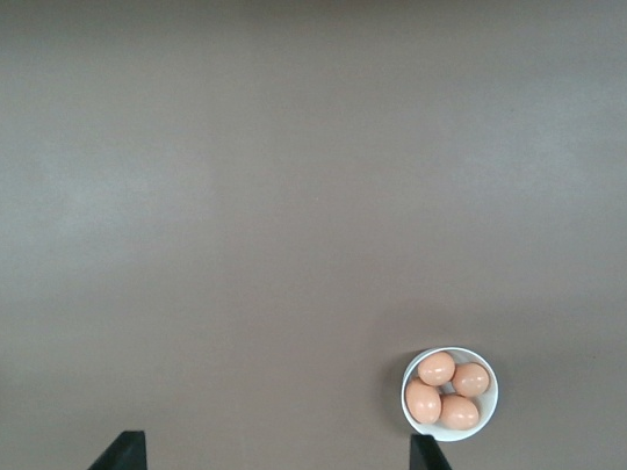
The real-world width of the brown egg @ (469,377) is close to 4.2cm.
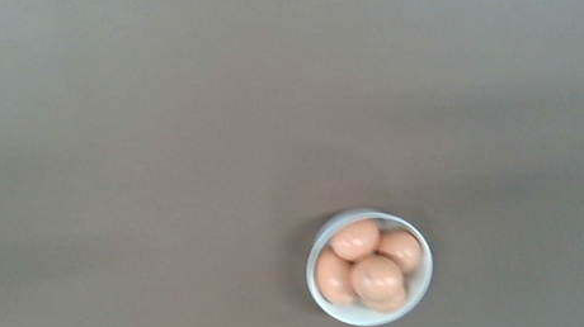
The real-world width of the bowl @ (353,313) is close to 12.2cm.
